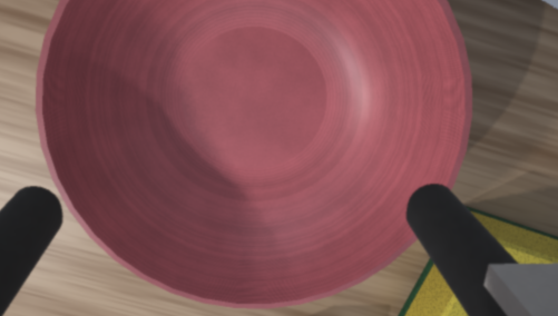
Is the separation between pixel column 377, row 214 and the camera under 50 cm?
yes

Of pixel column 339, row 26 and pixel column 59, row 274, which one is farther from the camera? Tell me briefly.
Probably pixel column 59, row 274.

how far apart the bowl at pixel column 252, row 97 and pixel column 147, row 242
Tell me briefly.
About 9.5 cm, straight-line.

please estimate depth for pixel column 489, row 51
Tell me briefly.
Somewhere near 25.5 cm.

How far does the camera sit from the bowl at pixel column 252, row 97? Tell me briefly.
The depth is 25.5 cm.

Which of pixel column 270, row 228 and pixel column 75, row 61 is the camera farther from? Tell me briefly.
Pixel column 270, row 228 is further.

